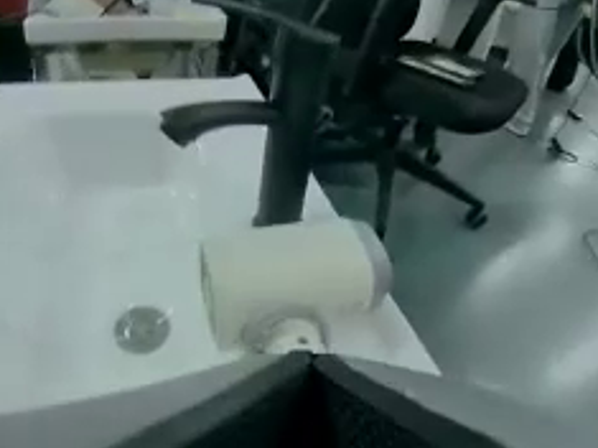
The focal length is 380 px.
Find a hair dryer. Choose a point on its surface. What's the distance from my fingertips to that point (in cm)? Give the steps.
Where the fingertips would meet: at (292, 351), depth ≈ 10.7 cm
Hair dryer: at (293, 276), depth ≈ 22.4 cm
Forward = object depth − fingertip depth = 22.4 − 10.7 = 11.7 cm
Right of the fingertips ≈ -0.6 cm
Down from the fingertips ≈ 1.0 cm
Total distance = √(forward² + right² + down²) = √(11.7² + (-0.6)² + 1.0²) = 11.8 cm
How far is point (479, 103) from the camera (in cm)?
81.3
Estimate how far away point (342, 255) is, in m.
0.24
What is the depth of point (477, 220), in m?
1.13
